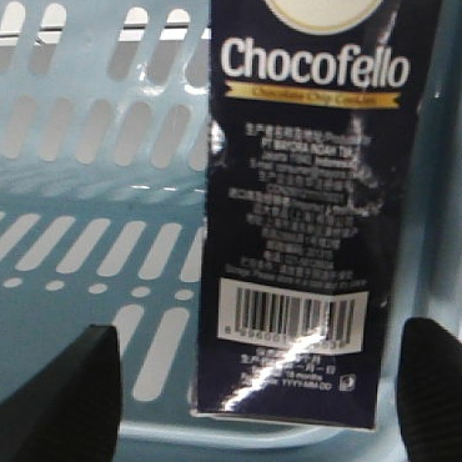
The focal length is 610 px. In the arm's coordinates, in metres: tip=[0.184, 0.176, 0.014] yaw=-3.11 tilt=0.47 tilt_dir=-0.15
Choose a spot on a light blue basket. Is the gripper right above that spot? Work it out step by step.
Light blue basket: at (33, 93)
Going straight down, the gripper lands at: (294, 328)
Error right in the image ≈ -0.194 m
Error up in the image ≈ 0.031 m
Image right, in the arm's axes = (cos(yaw), sin(yaw)) = (cos(-3.11), sin(-3.11)) = (-1.000, -0.032)
Image up, in the arm's axes = (-sin(yaw), cos(yaw)) = (0.032, -1.000)
Move = error right * image right + error up * image up = -0.194 * (-1.000, -0.032) + 0.031 * (0.032, -1.000) = (0.195, -0.025) m
Goal = tip + move = (0.184, 0.176) + (0.195, -0.025) = (0.379, 0.151) m
Distance to move = sqrt(0.195^2 + (-0.025)^2) = 0.197 m
Lined up (within 0.02 m)? 0.197 >= 0.02, so no
